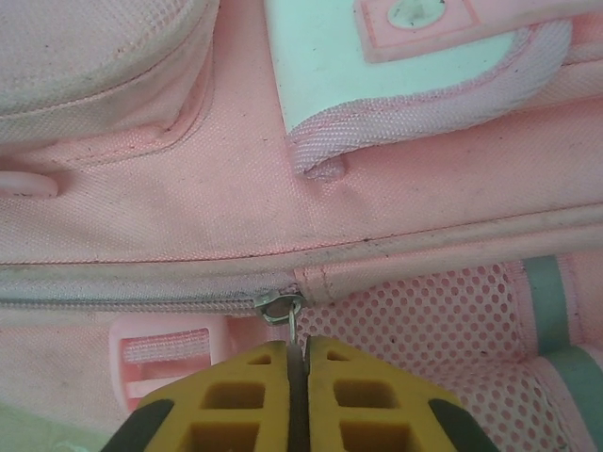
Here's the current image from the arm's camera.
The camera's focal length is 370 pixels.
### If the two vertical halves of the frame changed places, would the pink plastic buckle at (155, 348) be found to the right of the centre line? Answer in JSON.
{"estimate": "yes"}

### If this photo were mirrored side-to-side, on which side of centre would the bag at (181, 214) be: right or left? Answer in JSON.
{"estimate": "right"}

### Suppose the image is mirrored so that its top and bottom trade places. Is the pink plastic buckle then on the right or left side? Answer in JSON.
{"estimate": "left"}

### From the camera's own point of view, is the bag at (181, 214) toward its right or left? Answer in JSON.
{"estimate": "left"}

